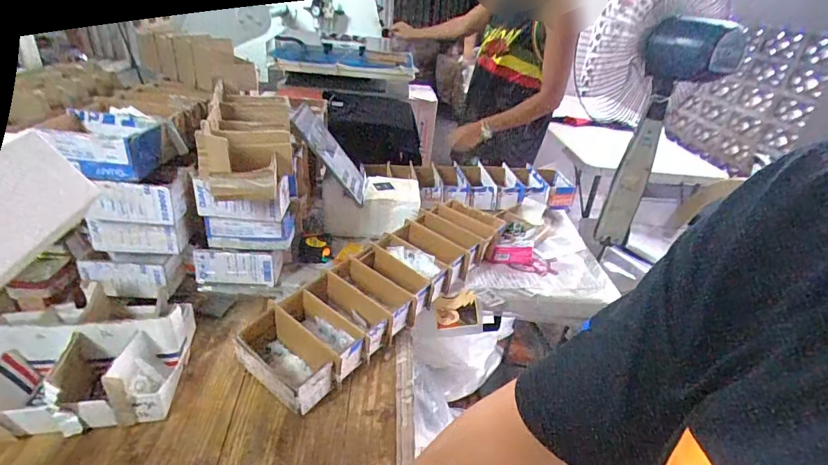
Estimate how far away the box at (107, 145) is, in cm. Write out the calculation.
Opposite edges: (37, 127), (162, 135)
Actual size ~ 20.7 cm
Size in the image = sqrt((162 - 37)**2 + (135 - 127)**2) = 125 px
Focal length ~ 450 px
Distance from the camera = focal length * actual size / size in the image = 450 * 20.7 / 125 = 74.5 cm
